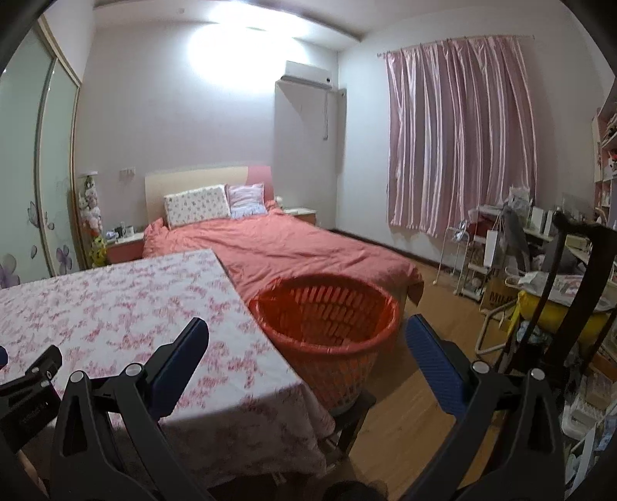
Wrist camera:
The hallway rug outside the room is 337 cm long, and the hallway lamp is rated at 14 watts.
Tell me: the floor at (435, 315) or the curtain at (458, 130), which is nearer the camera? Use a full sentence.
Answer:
Of the floor at (435, 315) and the curtain at (458, 130), the lower depth value goes to the floor.
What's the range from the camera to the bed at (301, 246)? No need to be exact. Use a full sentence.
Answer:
The bed at (301, 246) has a depth from the camera of 1.6 m.
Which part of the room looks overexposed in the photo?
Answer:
The upper part of the back wall and the ceiling near it are washed out by a bright light.
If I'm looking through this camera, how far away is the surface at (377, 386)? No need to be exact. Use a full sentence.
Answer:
From where the picture was taken, the surface at (377, 386) is about 1.0 m away.
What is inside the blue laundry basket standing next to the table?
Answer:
The basket beside the table is actually red-orange, not blue, and it looks empty.
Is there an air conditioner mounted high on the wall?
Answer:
Yes, there is.
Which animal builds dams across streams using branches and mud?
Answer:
The beaver
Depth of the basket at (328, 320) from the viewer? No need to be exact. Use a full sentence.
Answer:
The estimated depth of the basket at (328, 320) from the camera is 0.6 m.
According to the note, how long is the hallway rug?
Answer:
337 cm
